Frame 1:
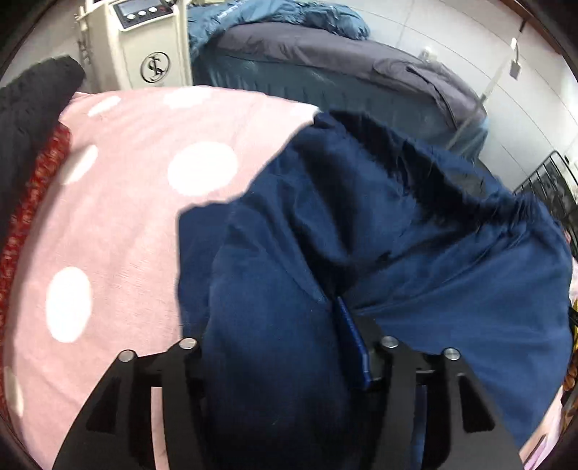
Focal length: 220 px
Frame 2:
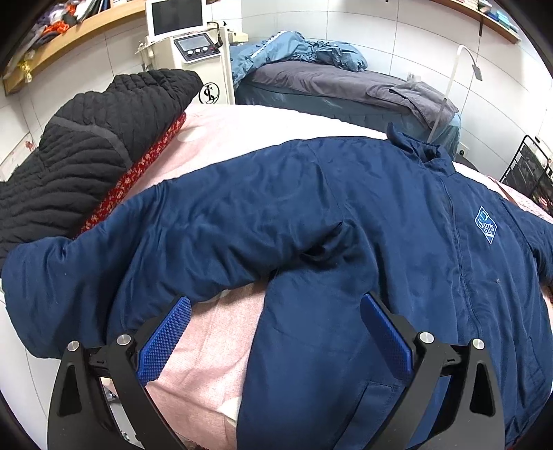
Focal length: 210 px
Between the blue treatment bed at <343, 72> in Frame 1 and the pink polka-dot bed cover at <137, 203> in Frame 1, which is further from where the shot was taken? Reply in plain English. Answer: The blue treatment bed is more distant.
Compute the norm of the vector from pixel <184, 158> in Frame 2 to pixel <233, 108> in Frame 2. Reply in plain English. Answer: That's roughly 27.3 cm.
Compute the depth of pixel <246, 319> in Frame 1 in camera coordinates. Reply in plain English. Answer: Around 9.1 cm.
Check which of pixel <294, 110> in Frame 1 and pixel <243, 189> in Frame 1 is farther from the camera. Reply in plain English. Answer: My answer is pixel <294, 110> in Frame 1.
